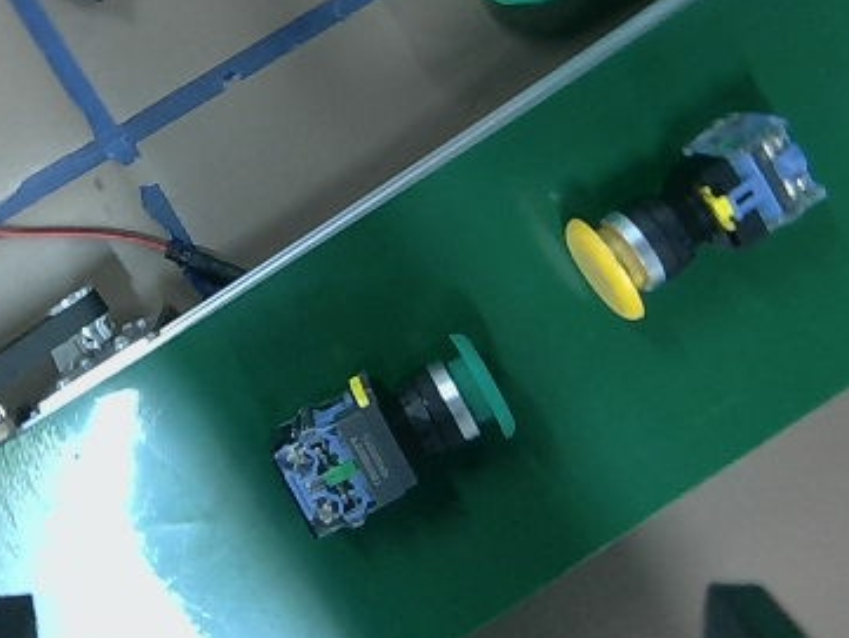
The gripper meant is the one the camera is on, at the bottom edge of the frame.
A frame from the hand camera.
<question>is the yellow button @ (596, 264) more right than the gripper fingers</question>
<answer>yes</answer>
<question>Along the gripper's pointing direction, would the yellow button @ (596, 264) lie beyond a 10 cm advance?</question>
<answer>yes</answer>
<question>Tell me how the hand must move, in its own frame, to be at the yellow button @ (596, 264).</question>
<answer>right 9.5 cm, then up 2.2 cm, then forward 20.8 cm</answer>
